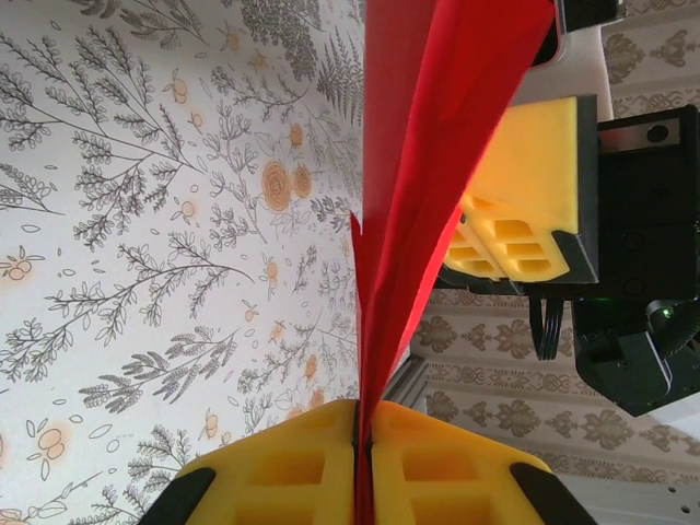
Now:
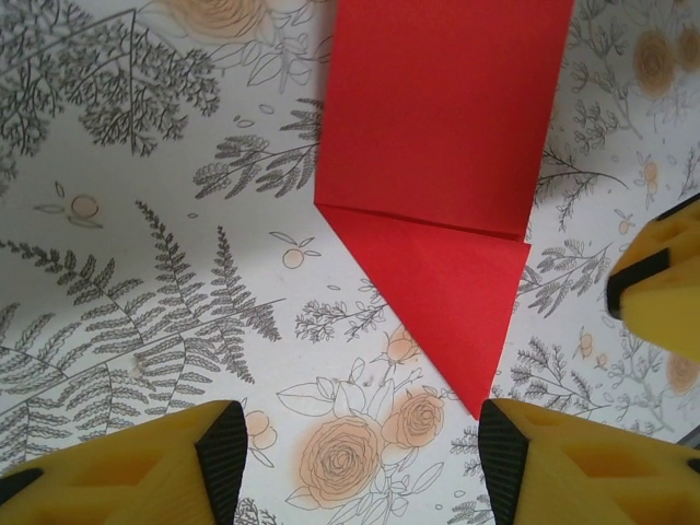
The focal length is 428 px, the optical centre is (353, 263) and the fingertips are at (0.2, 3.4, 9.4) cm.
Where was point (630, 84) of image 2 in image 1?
[259, 198]
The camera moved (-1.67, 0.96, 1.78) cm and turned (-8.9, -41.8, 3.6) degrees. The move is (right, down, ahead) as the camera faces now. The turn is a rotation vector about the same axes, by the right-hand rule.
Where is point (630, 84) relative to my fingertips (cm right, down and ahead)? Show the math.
Same point in image 1: (259, 198)
Lens distortion: small, but the point shifts too little to triangulate reliably
Estimated depth ≈ 25.2 cm
Right of the camera ≈ 16.5 cm
Down from the camera ≈ -10.7 cm
Offset = (right, down, depth) - fingertips = (16.5, -10.7, 25.2) - (0.2, 3.4, 9.4) = (16.3, -14.1, 15.8) cm
Would the fingertips close on that exact spot? no
